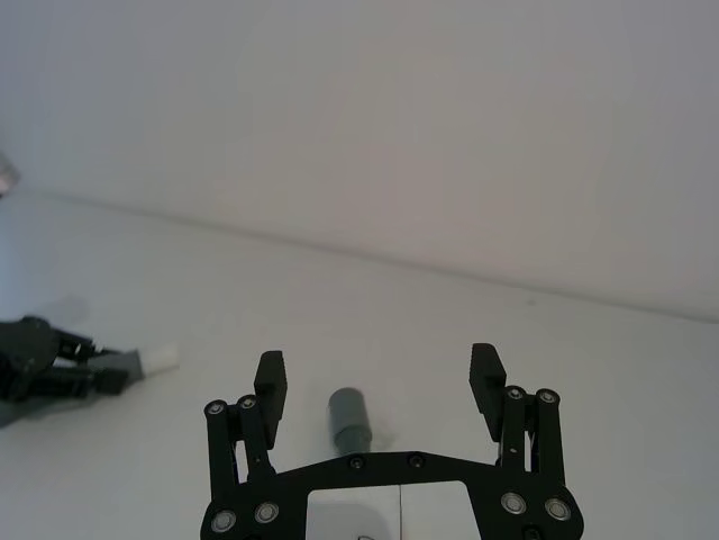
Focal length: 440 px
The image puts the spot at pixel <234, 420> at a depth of 143 mm.
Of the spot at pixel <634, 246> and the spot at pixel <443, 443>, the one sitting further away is the spot at pixel <634, 246>.
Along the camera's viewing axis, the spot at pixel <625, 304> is 575 mm out.
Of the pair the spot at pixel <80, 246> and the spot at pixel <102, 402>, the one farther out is the spot at pixel <80, 246>.
